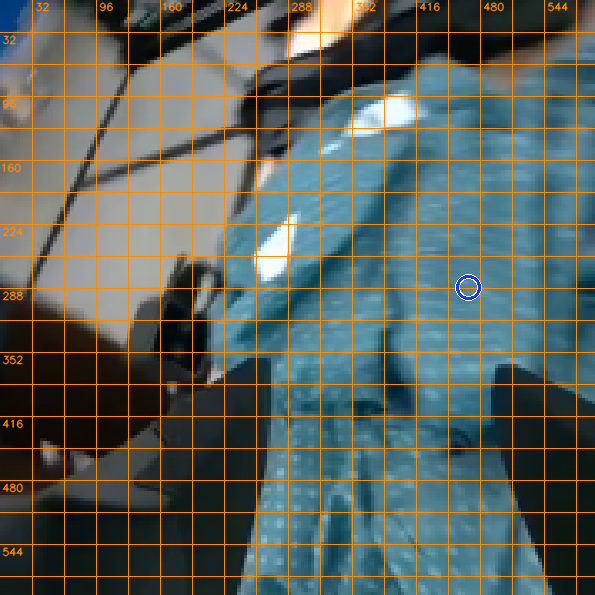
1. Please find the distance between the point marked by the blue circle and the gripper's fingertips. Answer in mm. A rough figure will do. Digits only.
115
